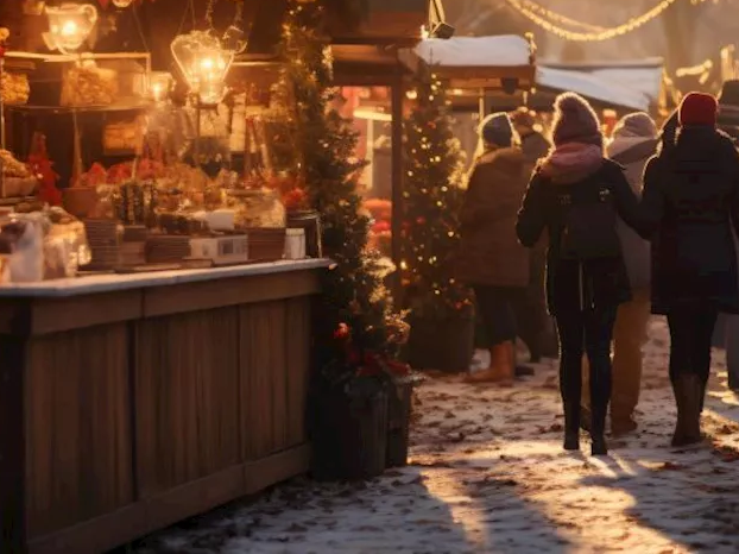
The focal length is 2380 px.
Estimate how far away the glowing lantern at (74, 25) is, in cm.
1225.0
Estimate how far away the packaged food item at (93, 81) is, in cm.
1308.6
